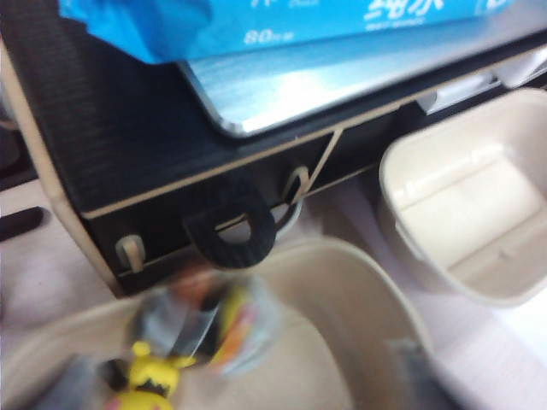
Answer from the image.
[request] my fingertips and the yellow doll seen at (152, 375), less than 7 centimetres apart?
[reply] No.
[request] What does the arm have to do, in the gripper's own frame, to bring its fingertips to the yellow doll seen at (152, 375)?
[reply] 4.9 centimetres to the left; 7.2 centimetres down; 5.1 centimetres forward.
